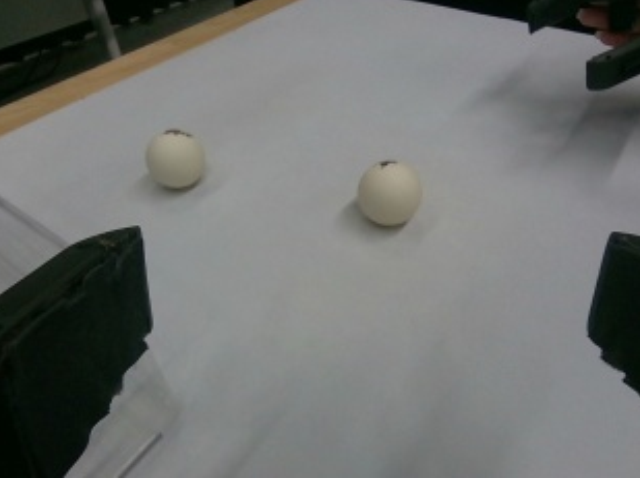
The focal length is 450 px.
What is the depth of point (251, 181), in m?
0.325
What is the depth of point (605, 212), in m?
0.293
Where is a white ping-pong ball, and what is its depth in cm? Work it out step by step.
Position in the image: (390, 187)
Edges: (359, 193), (421, 193)
Size in pixels = 421 - 359 = 62 px
Real size ≈ 3.8 cm
Depth = focal length * real size / size in pixels = 450 * 3.8 / 62 = 27.6 cm
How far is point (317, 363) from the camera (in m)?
0.221
